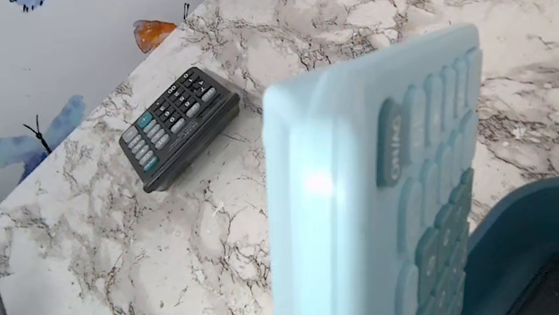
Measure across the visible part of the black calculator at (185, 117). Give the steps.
Actual span ≈ 12.0 cm
Endpoints: (135, 170), (220, 81)
Apparent span = √((220 - 135)² + (170 - 81)²) = 123 px
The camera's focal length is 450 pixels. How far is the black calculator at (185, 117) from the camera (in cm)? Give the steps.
Depth = focal length × actual span / apparent span = 450 × 12.0 / 123 = 43.9 cm
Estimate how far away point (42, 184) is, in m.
0.55
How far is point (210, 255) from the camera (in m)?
0.39
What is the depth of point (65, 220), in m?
0.49
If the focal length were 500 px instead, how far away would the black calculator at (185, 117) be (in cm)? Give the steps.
Depth = focal length × actual span / apparent span = 500 × 12.0 / 123 = 48.8 cm
